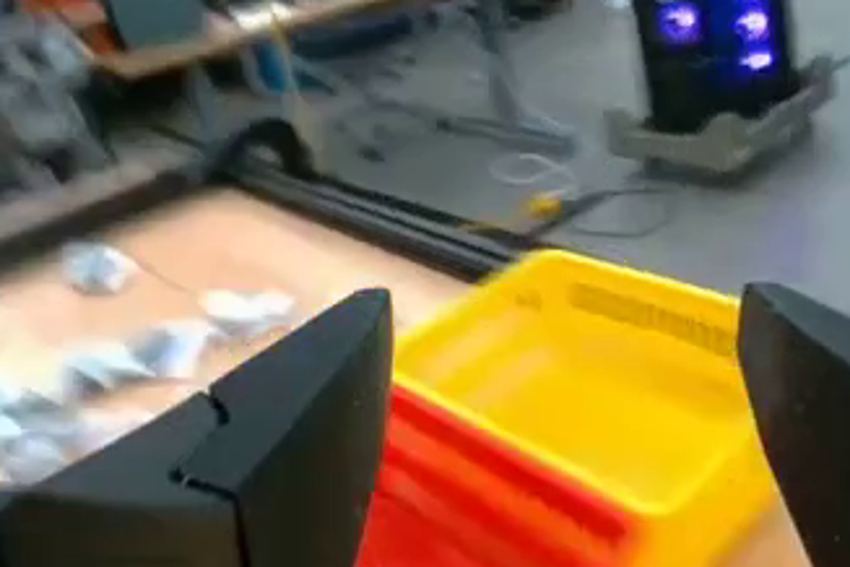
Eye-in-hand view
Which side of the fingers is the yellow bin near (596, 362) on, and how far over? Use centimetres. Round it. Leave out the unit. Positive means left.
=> -4
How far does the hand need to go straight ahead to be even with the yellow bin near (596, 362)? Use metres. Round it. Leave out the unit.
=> 0.24
